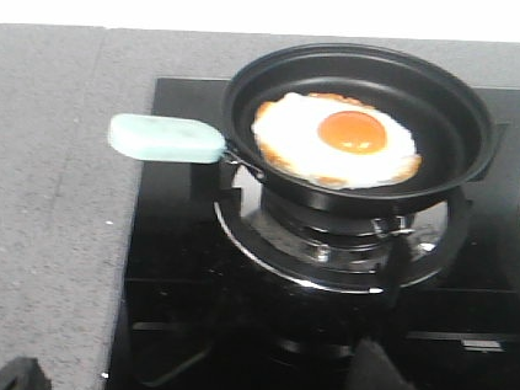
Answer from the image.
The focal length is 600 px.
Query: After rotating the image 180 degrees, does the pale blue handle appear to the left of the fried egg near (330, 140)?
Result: no
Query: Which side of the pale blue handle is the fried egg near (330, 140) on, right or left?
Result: right
